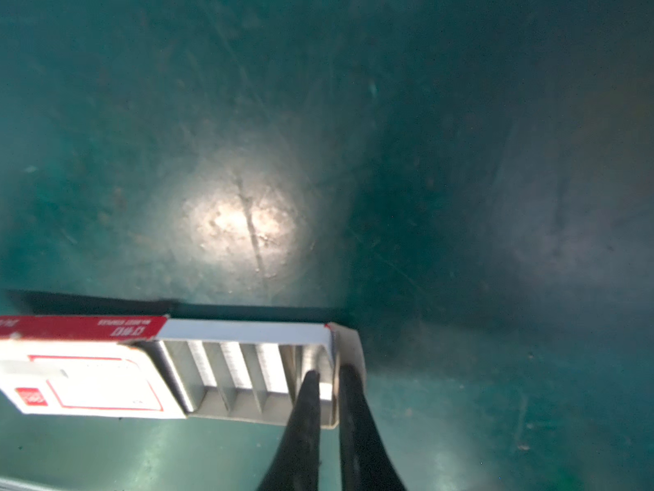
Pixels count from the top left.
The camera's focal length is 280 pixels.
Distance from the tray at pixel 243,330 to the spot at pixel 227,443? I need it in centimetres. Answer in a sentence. The distance of the spot at pixel 227,443 from the tray at pixel 243,330 is about 7.8 cm.
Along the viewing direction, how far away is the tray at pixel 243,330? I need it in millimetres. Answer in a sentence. Seen from the camera, the tray at pixel 243,330 lies at a depth of 91 mm.
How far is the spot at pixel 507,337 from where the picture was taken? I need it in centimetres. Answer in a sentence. From the viewpoint of this photo, the spot at pixel 507,337 is 8.3 cm away.
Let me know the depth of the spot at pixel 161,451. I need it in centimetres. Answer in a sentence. Relative to the camera, the spot at pixel 161,451 sits at a depth of 14.9 cm.
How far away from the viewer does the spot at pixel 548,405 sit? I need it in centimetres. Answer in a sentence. From where the picture was taken, the spot at pixel 548,405 is about 9.5 cm away.
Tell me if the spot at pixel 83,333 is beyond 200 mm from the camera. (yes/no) No
